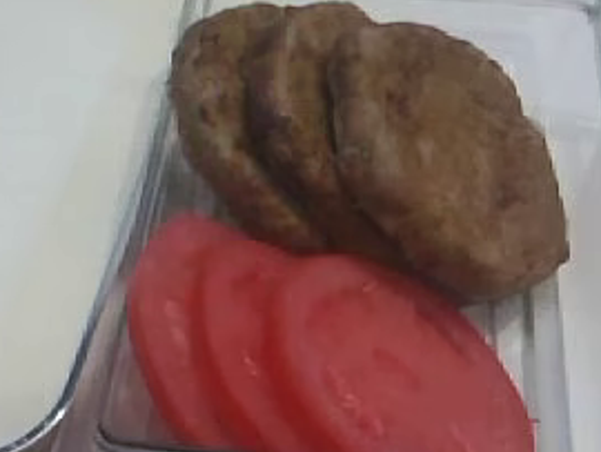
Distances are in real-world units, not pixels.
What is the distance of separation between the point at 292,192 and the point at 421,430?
77mm

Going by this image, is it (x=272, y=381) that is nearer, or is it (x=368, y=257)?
(x=272, y=381)

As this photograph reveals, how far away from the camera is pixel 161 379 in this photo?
0.836ft

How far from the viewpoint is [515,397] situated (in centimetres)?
30.7

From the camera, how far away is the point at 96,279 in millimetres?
337

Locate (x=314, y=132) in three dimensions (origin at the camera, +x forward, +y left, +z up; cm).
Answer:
(30.8, -0.4, 2.6)

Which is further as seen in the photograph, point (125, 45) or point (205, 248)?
point (125, 45)

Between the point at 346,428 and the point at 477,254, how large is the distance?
0.236ft

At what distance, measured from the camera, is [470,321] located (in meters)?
0.331

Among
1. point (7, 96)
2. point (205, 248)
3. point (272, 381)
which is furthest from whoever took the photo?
point (7, 96)

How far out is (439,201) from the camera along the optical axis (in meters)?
0.307

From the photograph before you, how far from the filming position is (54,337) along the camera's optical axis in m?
0.321

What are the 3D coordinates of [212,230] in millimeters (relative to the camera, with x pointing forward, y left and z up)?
(301, 24, -1)

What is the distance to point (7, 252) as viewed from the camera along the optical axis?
34.1 centimetres

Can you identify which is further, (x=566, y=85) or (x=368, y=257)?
(x=566, y=85)

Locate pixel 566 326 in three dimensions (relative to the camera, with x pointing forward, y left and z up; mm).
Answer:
(337, -80, -31)

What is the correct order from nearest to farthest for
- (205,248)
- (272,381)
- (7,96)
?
1. (272,381)
2. (205,248)
3. (7,96)

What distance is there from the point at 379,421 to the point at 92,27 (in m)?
0.216

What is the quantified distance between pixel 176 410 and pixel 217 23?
0.437 ft

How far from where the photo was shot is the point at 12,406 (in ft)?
0.995

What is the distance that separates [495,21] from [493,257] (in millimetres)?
125

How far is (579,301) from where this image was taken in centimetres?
34.4

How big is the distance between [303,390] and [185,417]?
30mm
